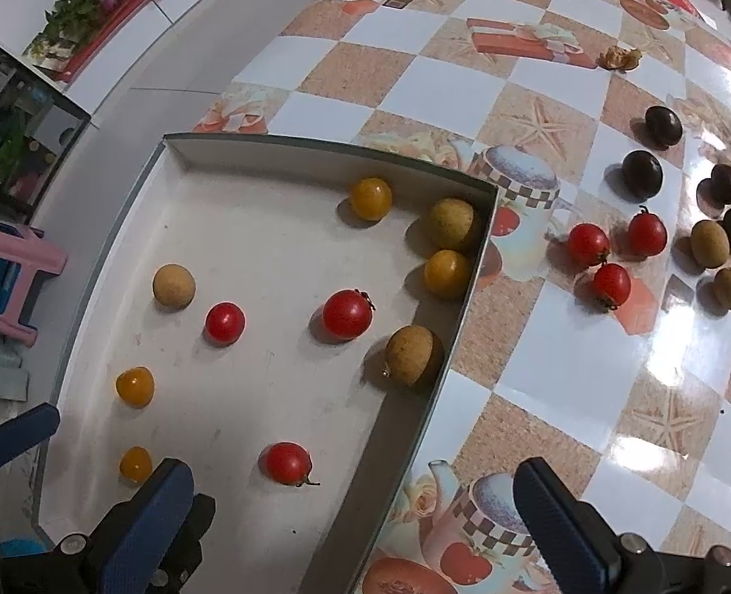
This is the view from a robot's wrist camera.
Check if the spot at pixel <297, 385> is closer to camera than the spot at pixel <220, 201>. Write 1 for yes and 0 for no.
1

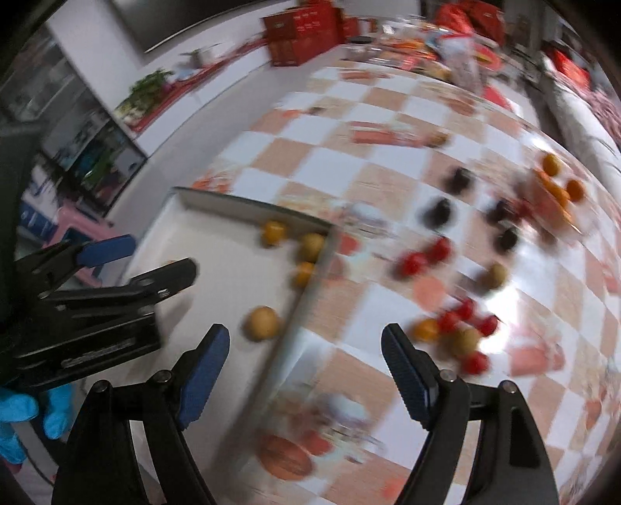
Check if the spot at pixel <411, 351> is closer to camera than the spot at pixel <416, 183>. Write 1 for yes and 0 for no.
1

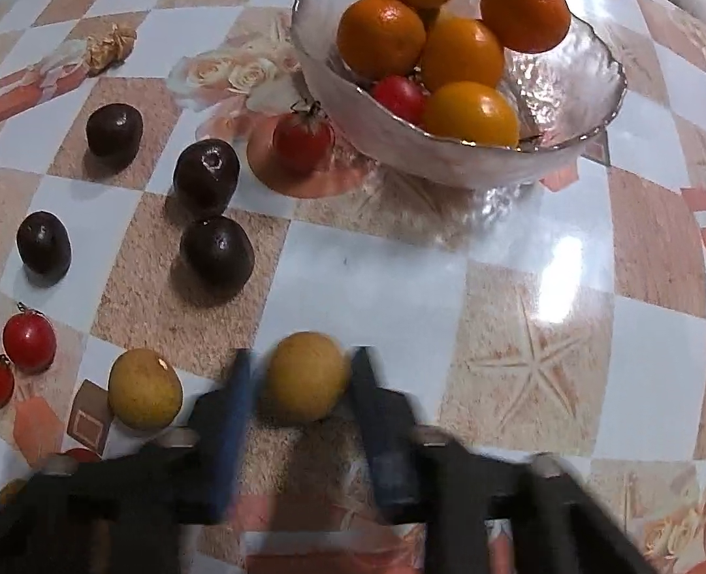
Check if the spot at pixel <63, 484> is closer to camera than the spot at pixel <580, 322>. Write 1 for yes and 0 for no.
1

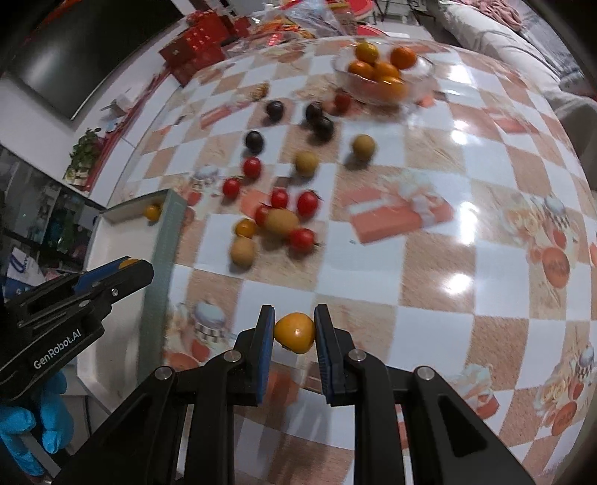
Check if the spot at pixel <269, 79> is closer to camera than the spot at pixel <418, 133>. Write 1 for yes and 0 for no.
0

